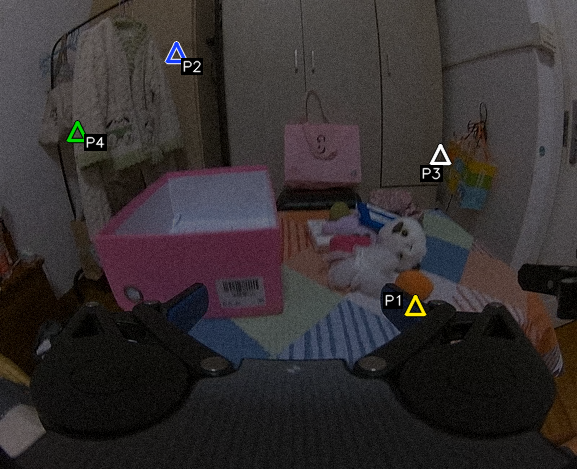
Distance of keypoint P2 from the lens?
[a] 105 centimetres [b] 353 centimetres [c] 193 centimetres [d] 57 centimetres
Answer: [a]
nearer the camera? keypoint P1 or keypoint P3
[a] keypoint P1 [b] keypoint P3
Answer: [a]
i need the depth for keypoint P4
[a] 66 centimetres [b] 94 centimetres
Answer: [a]
